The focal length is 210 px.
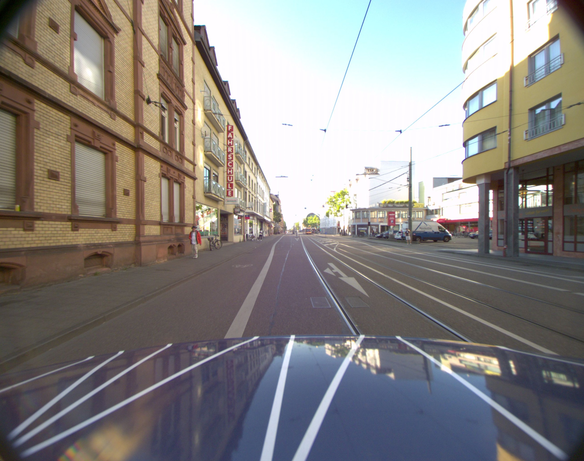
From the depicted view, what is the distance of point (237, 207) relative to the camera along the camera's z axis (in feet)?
72.8

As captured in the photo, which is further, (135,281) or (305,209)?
(305,209)

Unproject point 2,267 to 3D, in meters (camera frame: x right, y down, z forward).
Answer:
(-5.86, 0.70, 4.13)

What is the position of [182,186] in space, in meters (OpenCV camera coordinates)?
(-5.95, -2.51, 11.00)

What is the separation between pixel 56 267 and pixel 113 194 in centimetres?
282

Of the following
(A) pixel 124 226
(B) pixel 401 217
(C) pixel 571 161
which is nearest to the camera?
(A) pixel 124 226

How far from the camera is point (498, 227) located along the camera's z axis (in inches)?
581

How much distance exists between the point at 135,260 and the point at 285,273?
221 inches

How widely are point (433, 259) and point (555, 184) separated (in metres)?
8.21

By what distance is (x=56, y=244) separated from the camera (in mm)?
5175

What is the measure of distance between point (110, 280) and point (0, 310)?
2.29 meters

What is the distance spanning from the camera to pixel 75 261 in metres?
5.57

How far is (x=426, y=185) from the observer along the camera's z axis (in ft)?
162

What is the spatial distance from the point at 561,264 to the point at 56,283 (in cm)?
1819

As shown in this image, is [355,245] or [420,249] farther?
[355,245]

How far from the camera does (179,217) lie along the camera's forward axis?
1099 centimetres

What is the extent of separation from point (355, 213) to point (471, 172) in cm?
3478

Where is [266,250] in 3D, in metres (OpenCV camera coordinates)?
(-2.28, 1.53, 17.31)

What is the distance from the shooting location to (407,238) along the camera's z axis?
22.5 meters

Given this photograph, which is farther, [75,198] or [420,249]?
[420,249]

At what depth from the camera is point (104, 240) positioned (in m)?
6.57

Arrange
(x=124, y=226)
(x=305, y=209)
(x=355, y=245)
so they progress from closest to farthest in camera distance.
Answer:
(x=124, y=226) < (x=355, y=245) < (x=305, y=209)

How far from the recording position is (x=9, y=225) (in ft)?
14.1
